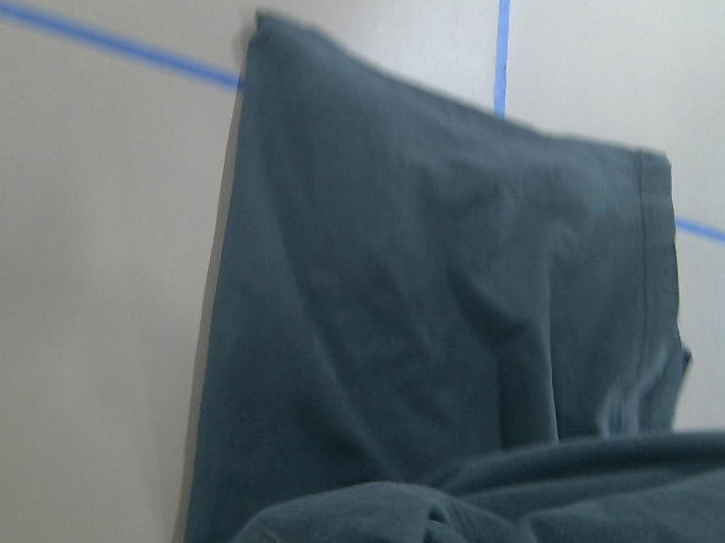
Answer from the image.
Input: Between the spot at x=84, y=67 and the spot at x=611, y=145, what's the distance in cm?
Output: I get 39.4 centimeters.
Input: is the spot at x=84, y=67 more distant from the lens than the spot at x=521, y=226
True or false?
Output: False.
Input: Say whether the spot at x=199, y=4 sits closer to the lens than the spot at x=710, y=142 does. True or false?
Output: True.
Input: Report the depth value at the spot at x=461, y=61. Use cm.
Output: Somewhere near 43.9 centimeters.
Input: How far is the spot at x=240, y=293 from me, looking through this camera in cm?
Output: About 34.0 centimeters from the camera.
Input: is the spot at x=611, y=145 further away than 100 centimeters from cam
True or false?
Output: False.
